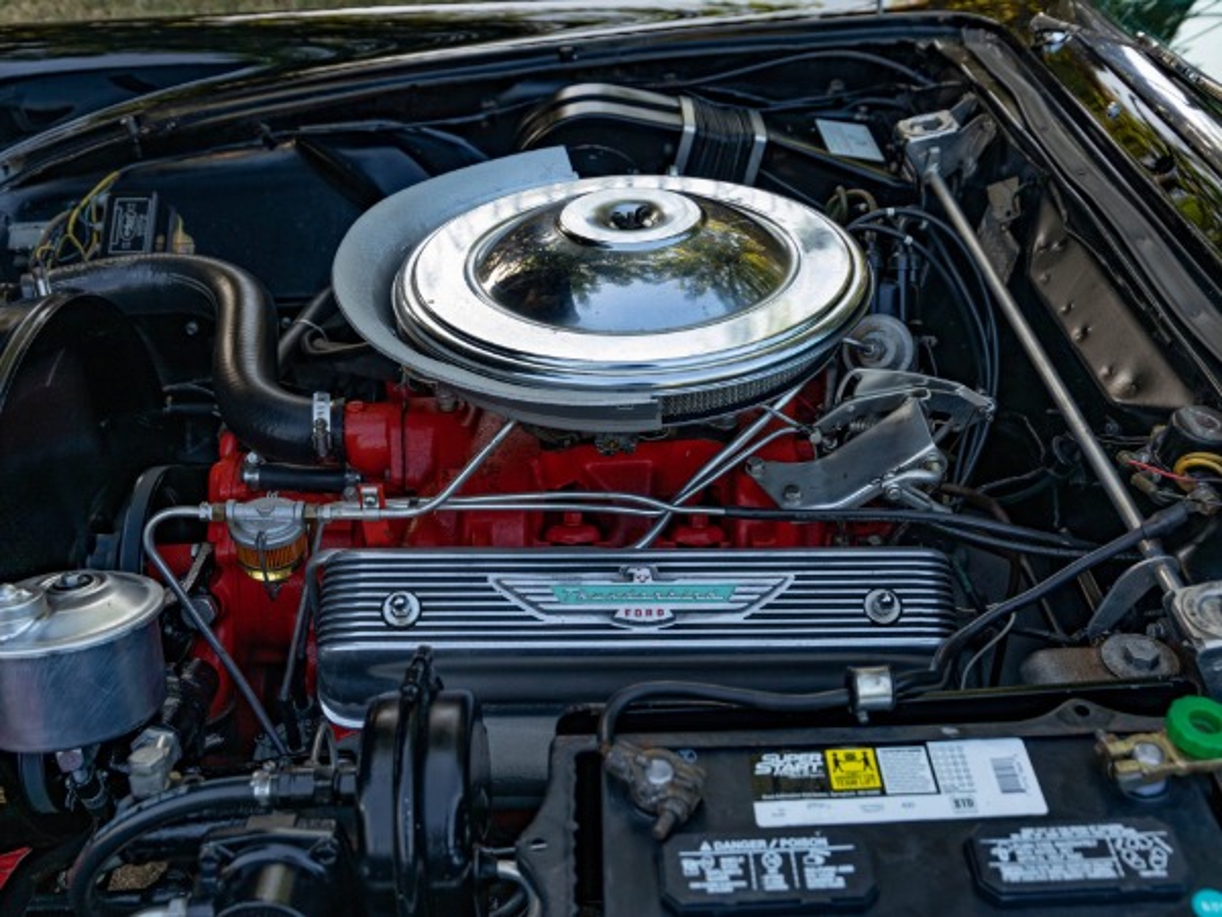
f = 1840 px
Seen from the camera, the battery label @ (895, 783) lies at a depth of 1.14 meters.
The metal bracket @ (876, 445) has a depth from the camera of 1.43 meters.
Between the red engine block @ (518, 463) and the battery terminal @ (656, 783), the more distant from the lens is the red engine block.
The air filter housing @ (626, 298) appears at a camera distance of 1.39 meters.
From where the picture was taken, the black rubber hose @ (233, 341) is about 1.49 meters away.
